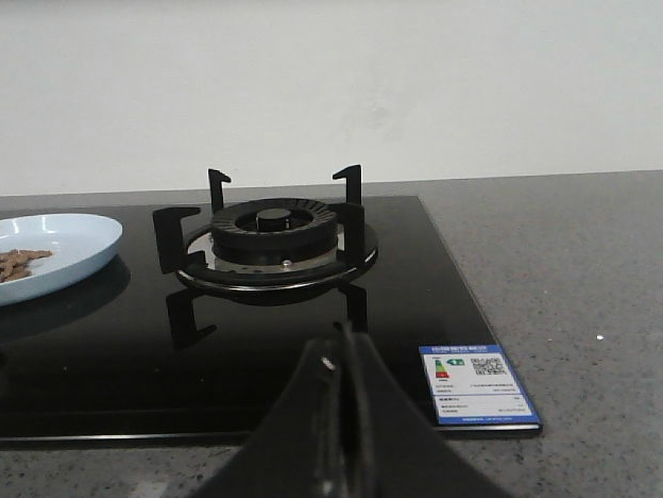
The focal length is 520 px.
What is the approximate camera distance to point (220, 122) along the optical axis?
70.3 centimetres

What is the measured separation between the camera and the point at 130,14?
651 mm

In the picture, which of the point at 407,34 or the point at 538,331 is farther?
the point at 407,34

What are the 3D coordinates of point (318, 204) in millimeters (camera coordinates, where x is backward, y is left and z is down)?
(-487, 12, -41)

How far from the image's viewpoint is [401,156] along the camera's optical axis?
72.0 centimetres

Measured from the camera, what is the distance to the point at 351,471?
93 mm

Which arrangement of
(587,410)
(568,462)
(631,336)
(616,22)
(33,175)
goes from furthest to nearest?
1. (33,175)
2. (616,22)
3. (631,336)
4. (587,410)
5. (568,462)

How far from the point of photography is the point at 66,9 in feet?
2.129

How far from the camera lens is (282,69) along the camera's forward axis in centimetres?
67.5

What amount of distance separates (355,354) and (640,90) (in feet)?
2.425

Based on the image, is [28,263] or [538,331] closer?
[538,331]

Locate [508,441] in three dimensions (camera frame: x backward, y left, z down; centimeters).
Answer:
(-24.1, -8.0, 8.7)

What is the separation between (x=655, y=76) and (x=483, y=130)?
223 millimetres

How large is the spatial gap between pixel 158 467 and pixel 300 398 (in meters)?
0.178

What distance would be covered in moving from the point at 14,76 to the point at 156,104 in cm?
18.4

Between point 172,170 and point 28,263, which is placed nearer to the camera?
point 28,263

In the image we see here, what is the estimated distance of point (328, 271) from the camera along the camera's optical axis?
0.395 metres

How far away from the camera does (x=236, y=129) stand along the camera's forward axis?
70.6 cm

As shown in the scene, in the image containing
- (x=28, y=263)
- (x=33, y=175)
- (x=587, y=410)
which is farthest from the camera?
(x=33, y=175)

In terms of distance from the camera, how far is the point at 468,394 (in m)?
0.262

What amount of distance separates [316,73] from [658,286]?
46.5cm

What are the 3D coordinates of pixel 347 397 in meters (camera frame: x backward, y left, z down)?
(-0.093, -0.003, 0.026)

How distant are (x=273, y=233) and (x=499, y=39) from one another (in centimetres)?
43.9
